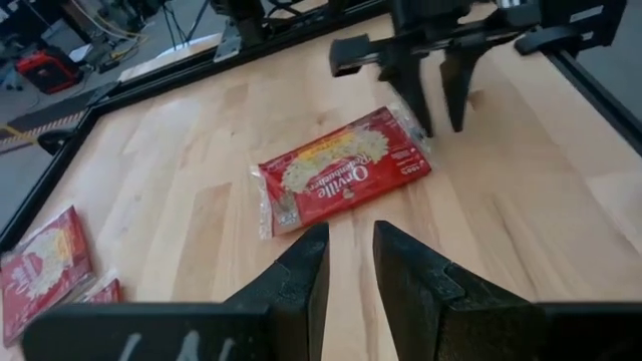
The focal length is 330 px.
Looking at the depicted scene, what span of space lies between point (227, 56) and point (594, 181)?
0.54m

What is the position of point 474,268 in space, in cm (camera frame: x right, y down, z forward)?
(11.1, 6.2, 23.7)

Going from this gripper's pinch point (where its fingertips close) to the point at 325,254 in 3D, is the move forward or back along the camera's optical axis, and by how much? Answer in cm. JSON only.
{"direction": "back", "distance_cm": 2.5}

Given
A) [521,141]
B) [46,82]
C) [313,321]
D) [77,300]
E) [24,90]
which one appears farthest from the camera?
[24,90]

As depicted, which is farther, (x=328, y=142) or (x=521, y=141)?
(x=328, y=142)

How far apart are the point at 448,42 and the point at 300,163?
0.591ft

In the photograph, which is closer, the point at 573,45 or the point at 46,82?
the point at 573,45

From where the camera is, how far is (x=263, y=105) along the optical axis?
46.8cm

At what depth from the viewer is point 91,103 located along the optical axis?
64.1 centimetres

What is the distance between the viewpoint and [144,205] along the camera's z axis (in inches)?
16.37

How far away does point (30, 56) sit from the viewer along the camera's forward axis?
11.100 ft

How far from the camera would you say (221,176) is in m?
0.40

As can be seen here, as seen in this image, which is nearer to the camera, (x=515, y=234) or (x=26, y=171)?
(x=515, y=234)

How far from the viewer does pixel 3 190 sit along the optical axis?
2547 mm

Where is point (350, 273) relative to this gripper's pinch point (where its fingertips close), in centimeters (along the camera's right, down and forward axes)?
(1.2, 5.5, 15.7)

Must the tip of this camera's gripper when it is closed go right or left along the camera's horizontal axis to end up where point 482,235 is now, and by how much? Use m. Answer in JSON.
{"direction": "right", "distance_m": 0.112}

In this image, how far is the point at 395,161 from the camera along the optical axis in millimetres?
307

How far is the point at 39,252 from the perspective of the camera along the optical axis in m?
0.40

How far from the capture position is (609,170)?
24.8 centimetres

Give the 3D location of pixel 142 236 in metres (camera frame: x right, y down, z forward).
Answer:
(-0.213, 0.062, 0.380)

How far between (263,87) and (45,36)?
4.77 m

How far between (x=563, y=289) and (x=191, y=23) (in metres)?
4.01

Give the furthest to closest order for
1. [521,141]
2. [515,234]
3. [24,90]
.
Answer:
[24,90], [521,141], [515,234]

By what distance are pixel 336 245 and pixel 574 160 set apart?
20.8cm

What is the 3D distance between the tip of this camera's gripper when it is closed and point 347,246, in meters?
0.18

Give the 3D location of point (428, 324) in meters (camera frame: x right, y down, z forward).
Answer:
(0.021, 0.029, 0.065)

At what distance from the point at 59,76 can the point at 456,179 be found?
178.89 inches
